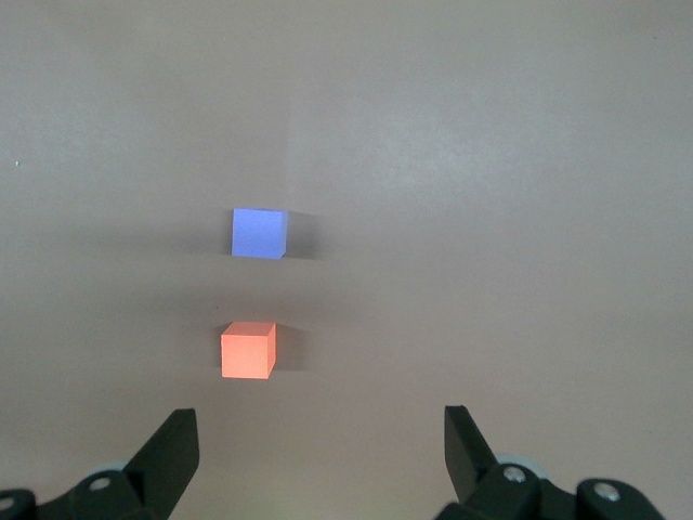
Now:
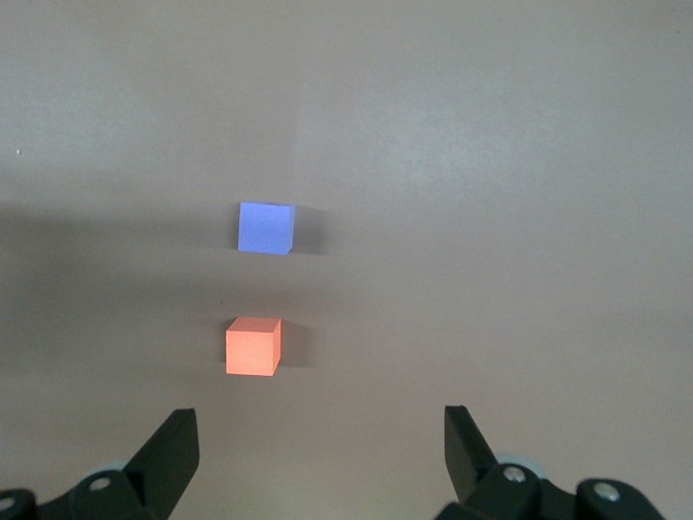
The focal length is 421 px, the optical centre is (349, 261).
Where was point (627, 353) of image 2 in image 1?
[618, 352]
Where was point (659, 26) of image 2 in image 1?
[637, 32]
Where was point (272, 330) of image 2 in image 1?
[266, 334]
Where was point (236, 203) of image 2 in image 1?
[230, 209]
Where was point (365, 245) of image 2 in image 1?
[357, 249]
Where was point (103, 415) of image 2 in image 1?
[101, 422]
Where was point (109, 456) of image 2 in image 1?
[108, 458]
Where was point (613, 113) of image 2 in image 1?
[595, 116]
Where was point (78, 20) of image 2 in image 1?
[75, 35]
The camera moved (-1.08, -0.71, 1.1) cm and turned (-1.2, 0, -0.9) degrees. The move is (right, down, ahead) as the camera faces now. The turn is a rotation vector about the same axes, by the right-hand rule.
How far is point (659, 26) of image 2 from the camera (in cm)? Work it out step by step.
Same point in image 1: (637, 32)
Lens distortion: small
With the camera's turn undone = (637, 32) rotated by (1.2, 0, 0.9) degrees = (644, 25)
Shift in x = 644 - 659 = -15 px
Pixels from centre = 644 - 349 = 295 px
Depth = (focal length * move right - pixels from centre * move ahead) / shift = (421 * (-1.08) - 295 * 1.1) / (-15) = (-454.68 - 324.5) / (-15) = -779.18 / (-15) = 51.9 cm
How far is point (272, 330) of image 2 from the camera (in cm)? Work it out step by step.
Same point in image 1: (266, 334)
Lens distortion: small
With the camera's turn undone = (266, 334) rotated by (1.2, 0, 0.9) degrees = (265, 324)
Shift in x = 265 - 272 = -7 px, too small to triangulate
Estimated depth ≈ 55.2 cm
